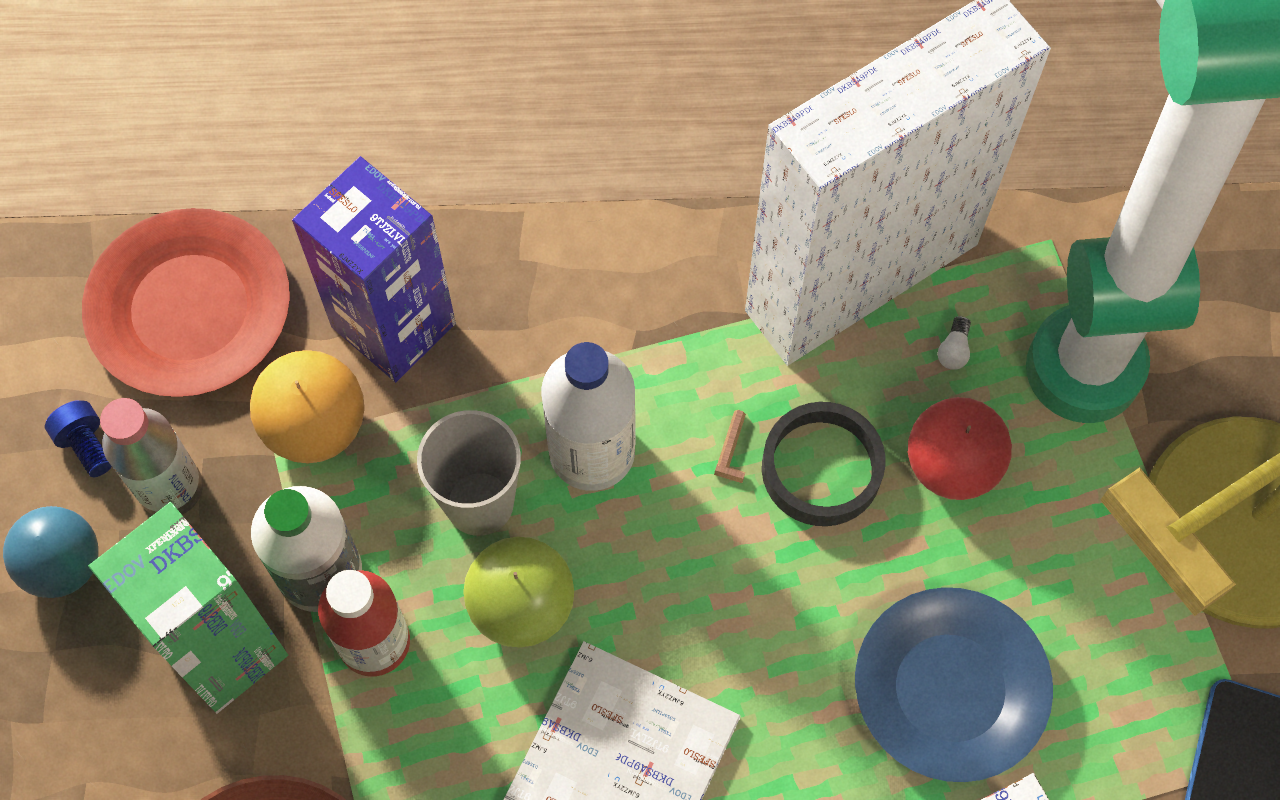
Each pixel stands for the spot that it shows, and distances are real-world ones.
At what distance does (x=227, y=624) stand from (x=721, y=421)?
16.29 inches

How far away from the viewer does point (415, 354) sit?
4.808ft

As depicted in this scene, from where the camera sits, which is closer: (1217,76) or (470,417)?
(1217,76)

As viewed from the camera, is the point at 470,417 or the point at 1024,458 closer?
the point at 470,417

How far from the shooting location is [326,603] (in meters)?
1.296

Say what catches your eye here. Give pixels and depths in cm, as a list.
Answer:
- bulb (956,345): 145.7 cm
- plate (954,684): 138.0 cm

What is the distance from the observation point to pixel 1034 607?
140.6 cm

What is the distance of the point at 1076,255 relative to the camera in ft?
4.359

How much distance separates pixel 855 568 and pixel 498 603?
27.3 centimetres

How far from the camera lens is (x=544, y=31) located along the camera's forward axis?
2.346m

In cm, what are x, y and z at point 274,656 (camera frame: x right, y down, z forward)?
(-26.4, 18.5, 137.1)

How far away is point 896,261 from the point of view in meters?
1.424

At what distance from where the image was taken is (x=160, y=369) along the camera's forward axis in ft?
4.808

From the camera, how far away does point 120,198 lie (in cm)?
226.0

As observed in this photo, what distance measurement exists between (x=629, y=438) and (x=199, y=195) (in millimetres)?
1055

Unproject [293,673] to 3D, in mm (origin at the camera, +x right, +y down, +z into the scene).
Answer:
(-253, 200, 1388)

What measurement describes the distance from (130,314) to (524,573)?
1.310ft
